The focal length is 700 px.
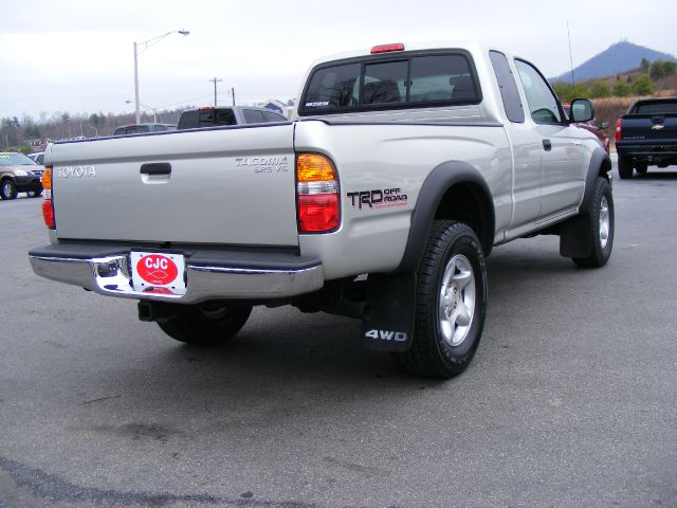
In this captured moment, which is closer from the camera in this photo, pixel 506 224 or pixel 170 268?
pixel 170 268

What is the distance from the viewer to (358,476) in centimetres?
289

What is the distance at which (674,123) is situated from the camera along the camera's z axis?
15.0m

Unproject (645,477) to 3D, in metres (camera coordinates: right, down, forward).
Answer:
(1.22, 0.89, 2.79)

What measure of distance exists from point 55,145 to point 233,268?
58.3 inches

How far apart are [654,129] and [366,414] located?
1407 centimetres

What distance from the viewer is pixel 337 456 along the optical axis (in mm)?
3082

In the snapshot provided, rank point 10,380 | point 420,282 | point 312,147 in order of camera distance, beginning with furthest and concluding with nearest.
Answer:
point 10,380
point 420,282
point 312,147

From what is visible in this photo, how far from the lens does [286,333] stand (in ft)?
16.8

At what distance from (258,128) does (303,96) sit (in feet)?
8.88

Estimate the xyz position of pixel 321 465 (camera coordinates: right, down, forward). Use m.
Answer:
(-0.07, 0.91, 3.01)

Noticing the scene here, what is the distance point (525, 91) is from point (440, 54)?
854mm

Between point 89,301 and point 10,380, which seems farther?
point 89,301

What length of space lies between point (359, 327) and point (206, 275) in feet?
7.47

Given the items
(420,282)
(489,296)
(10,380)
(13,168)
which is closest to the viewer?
(420,282)

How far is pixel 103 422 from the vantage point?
141 inches

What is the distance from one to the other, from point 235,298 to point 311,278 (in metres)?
0.44

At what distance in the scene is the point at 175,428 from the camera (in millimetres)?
3479

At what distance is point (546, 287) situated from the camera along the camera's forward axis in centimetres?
621

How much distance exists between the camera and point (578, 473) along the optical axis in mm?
2848

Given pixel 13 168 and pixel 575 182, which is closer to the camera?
pixel 575 182

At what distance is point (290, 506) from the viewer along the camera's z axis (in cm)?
268

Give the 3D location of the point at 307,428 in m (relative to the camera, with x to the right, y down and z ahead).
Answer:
(-0.15, 0.85, 3.40)
